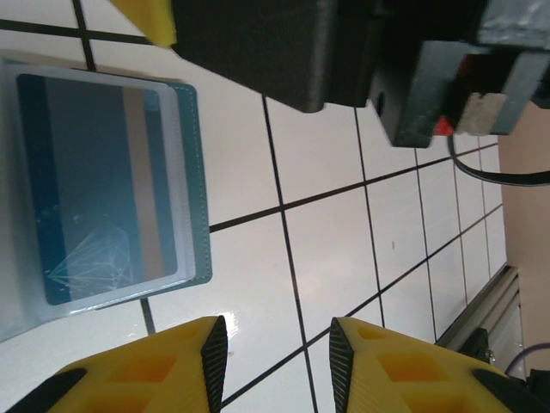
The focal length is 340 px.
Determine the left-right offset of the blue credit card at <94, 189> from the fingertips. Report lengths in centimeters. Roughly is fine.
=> 7 centimeters left
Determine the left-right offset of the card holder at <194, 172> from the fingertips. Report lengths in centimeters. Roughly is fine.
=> 4 centimeters left
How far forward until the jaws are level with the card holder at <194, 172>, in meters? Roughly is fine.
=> 0.09 meters
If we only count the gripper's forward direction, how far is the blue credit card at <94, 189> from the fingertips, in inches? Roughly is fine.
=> 2 inches
